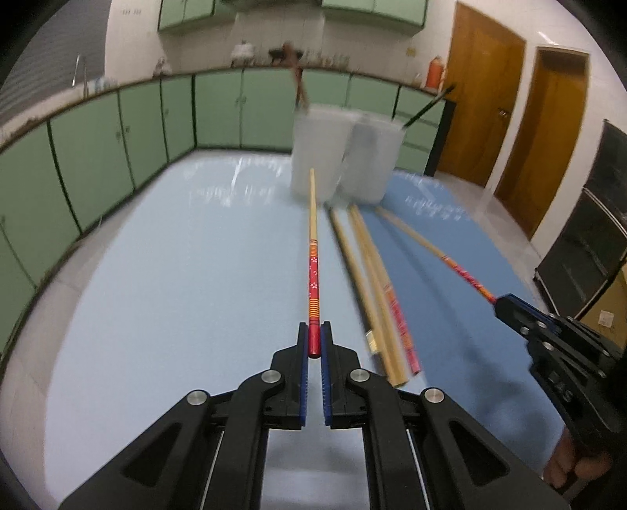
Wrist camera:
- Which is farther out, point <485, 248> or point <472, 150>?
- Point <472, 150>, it's more distant.
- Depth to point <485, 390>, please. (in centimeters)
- Depth: 15.0 centimetres.
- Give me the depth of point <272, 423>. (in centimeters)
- 6.4 centimetres.
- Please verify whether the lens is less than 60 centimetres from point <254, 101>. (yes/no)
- no
